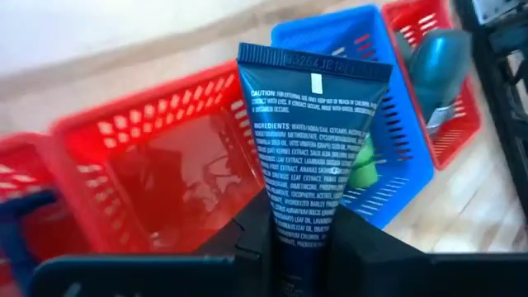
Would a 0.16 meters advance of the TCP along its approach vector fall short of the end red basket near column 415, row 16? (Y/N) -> Y
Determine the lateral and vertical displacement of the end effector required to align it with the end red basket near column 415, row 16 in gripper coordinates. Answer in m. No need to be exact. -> 0.15 meters to the right / 0.09 meters up
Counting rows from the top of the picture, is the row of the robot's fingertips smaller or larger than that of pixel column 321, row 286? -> smaller
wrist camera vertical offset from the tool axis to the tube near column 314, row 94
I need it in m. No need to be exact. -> 0.05 meters up
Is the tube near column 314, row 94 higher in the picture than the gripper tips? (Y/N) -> Y
